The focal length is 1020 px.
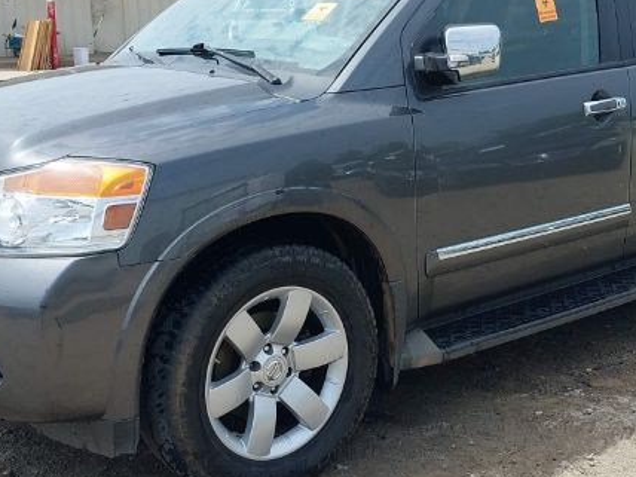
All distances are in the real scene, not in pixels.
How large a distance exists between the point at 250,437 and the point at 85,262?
2.66 feet

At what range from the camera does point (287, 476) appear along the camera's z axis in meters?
3.40

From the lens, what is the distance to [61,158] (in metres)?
3.07

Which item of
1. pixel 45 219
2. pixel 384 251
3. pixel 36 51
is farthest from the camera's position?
pixel 36 51

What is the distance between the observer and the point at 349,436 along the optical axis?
11.8ft

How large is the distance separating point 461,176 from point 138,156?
48.7 inches

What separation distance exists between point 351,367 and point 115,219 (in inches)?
39.6

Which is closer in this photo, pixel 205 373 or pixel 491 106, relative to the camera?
pixel 205 373

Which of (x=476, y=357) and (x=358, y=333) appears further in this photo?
(x=476, y=357)

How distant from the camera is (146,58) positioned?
4.35 metres

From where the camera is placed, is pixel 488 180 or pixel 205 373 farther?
pixel 488 180

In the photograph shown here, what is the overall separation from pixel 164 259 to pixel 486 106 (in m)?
1.45

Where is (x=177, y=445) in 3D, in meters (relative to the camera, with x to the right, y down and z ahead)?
(-0.43, 0.63, 3.16)

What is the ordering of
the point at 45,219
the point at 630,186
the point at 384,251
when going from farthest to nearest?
the point at 630,186
the point at 384,251
the point at 45,219

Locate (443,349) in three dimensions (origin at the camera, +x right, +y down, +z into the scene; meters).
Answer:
(0.46, 0.41, 3.73)

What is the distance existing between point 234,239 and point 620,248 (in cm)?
196

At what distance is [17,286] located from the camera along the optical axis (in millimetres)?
2945

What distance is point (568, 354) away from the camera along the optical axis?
470 centimetres

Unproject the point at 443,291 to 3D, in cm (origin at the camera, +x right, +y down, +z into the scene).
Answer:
(47, 20, 380)

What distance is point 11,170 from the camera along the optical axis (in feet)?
10.1

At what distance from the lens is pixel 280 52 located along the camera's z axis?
387cm

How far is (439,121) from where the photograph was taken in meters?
3.67

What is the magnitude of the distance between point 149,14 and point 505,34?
88.1 feet
